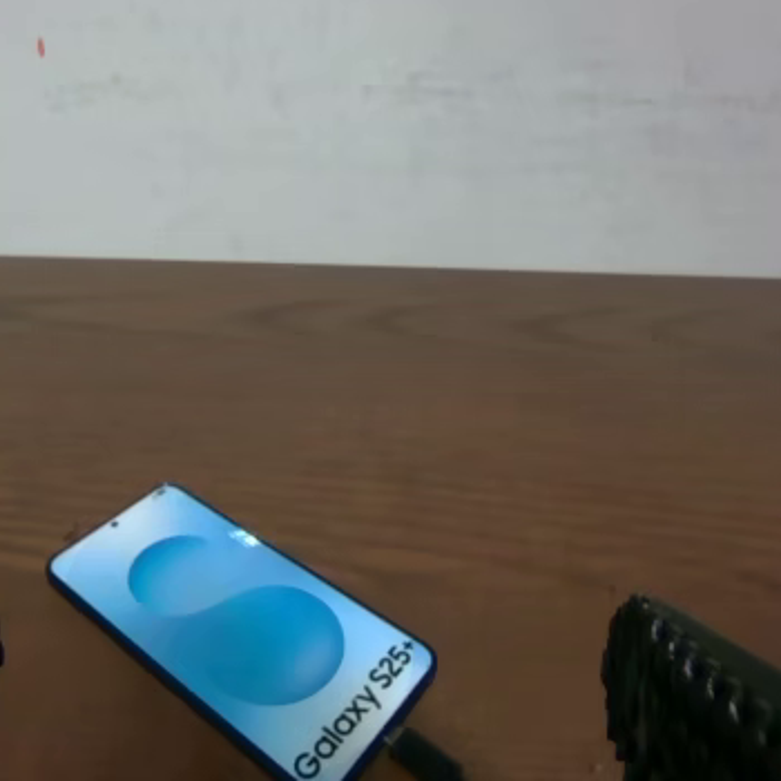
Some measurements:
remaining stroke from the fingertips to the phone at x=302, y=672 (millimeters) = 122
